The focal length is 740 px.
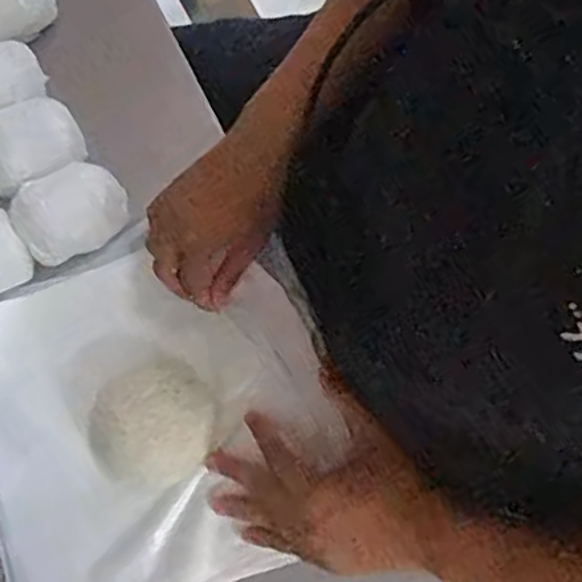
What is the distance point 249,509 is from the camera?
0.549 m

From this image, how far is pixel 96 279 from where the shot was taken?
0.593 metres

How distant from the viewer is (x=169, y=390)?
0.544 metres

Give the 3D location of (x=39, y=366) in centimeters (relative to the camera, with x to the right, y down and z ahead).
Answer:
(-20.2, 5.9, 57.5)

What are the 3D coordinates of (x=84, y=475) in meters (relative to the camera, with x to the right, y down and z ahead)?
(-0.160, 0.139, 0.564)

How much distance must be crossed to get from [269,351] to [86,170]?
20.8 cm

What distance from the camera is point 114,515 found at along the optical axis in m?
0.560

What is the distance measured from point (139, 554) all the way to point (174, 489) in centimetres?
5.1

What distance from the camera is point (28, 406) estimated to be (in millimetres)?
567

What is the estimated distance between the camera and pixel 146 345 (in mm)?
587

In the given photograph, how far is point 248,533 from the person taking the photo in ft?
1.837

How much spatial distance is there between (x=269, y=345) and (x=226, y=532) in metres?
0.140

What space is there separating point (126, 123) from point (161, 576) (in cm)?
44.9

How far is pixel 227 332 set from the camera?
1.913 feet

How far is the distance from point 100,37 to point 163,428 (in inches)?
16.59

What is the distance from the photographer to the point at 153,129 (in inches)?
30.64

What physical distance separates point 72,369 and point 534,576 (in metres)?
0.350

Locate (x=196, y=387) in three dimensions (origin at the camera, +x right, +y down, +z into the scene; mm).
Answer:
(-73, 70, 553)
